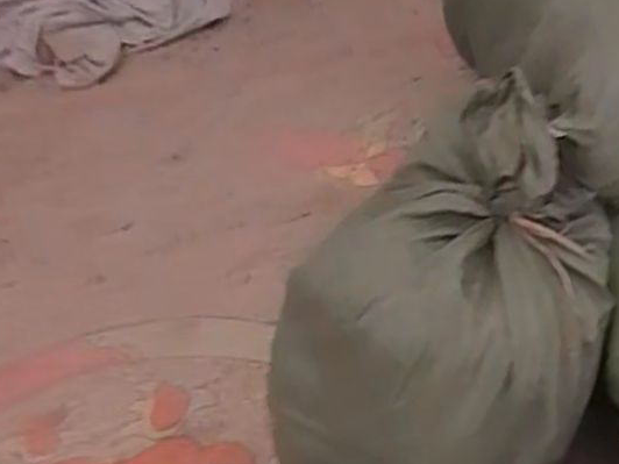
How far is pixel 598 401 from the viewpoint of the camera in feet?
4.097

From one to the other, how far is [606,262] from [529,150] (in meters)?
0.217

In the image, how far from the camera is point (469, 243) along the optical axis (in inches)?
39.02

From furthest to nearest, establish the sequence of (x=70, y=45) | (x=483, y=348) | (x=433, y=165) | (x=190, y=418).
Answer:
1. (x=70, y=45)
2. (x=190, y=418)
3. (x=433, y=165)
4. (x=483, y=348)

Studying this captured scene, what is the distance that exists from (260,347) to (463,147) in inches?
29.51

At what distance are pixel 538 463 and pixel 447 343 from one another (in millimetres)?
227

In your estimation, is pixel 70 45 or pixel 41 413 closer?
pixel 41 413

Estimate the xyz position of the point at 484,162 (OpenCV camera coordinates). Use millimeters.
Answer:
(239, -96, 1048)

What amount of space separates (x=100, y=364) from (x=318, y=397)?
2.935 ft

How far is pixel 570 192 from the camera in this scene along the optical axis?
3.398 ft

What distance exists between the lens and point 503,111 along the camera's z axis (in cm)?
105.9

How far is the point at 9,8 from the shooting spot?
9.075 feet

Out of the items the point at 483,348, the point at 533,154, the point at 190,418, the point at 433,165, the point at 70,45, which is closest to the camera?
the point at 483,348

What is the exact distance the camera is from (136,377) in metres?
1.754

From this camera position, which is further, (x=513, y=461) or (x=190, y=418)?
(x=190, y=418)

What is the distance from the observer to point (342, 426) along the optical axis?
102.5cm

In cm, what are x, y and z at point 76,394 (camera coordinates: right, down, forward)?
(-49.2, 35.5, 174.5)

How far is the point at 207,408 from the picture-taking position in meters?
1.639

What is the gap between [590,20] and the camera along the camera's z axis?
113.7 centimetres

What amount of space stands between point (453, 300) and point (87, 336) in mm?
1187

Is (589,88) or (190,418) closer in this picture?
(589,88)

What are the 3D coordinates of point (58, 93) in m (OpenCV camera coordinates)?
(-0.725, -0.398, 2.553)

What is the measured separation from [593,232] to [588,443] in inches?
16.37
